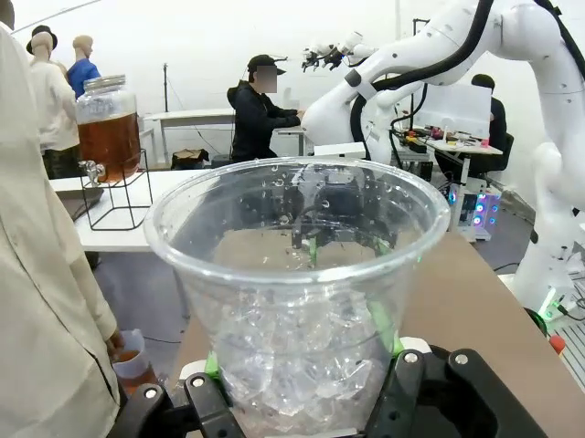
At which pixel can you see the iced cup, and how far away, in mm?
(296,300), 79 mm

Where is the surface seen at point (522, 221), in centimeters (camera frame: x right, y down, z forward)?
(245.5, -17.7, 308.3)

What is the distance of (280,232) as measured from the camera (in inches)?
6.09

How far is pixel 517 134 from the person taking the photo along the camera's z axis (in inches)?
117.21

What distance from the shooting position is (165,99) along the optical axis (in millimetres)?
3474

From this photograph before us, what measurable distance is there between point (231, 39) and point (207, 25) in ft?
1.119

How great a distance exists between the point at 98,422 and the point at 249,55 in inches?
147.47

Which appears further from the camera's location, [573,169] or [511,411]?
[573,169]

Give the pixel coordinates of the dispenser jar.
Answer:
[108, 129]

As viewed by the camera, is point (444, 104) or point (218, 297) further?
point (444, 104)

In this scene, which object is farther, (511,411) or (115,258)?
(115,258)

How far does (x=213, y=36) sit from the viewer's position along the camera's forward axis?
3148mm

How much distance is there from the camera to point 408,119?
2.396 metres

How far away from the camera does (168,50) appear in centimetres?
319.2

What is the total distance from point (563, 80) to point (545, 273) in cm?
42.5

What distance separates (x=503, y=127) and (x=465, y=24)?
2.689 m

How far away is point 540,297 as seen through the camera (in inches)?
24.52

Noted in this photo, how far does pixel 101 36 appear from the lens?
297.9 cm

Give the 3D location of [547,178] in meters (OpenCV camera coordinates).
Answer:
(0.536, -0.128, 0.566)
